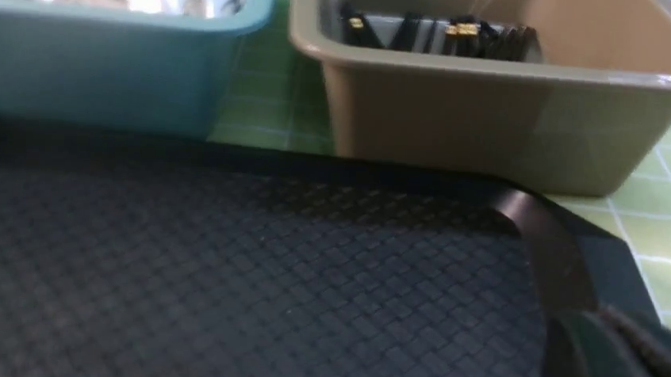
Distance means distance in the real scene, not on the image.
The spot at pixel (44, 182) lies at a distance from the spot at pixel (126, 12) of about 9.9 cm.
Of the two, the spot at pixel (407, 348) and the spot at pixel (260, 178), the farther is the spot at pixel (260, 178).
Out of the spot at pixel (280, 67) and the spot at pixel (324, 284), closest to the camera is the spot at pixel (324, 284).
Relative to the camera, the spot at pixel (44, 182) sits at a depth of 37.5 cm.
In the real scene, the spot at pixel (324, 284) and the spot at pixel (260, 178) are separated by 8.8 cm, point to point.
